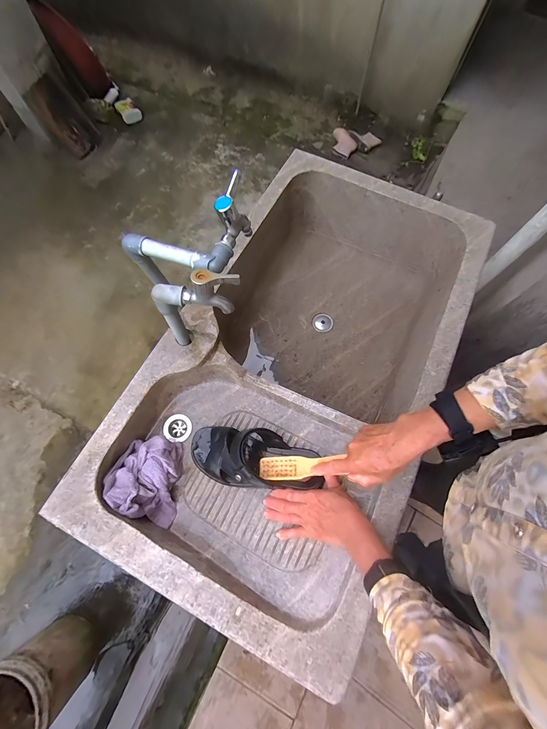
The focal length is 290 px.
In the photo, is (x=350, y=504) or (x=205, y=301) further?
(x=350, y=504)

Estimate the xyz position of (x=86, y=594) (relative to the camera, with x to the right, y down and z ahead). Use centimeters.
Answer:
(-90.1, 111.0, 137.7)

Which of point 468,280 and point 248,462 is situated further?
point 468,280

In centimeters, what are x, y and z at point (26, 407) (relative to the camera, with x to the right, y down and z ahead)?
(-137.1, 23.7, 158.6)

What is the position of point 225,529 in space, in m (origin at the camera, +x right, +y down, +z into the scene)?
(-0.088, 0.303, 0.525)

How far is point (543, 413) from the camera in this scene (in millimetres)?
328

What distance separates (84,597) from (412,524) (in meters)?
1.560

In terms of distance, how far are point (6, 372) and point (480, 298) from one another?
2356 mm

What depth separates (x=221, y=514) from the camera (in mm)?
538

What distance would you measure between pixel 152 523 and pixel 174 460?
11.5cm

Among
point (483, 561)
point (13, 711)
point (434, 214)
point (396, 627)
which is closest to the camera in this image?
point (483, 561)

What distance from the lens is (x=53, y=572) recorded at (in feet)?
4.570

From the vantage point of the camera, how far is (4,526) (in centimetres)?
142.5

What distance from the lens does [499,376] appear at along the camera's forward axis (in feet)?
1.150

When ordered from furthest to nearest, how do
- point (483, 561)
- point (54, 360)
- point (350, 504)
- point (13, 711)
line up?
point (54, 360), point (13, 711), point (350, 504), point (483, 561)

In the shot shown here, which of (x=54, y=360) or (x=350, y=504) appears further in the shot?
(x=54, y=360)

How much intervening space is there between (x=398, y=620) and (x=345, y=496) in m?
0.173

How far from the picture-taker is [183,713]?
1.176 metres

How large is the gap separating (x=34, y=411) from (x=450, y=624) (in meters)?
1.979

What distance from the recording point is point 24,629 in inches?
50.88

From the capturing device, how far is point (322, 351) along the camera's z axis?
81.6 centimetres

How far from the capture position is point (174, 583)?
0.447 m

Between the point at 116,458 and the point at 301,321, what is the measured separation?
1.859 feet
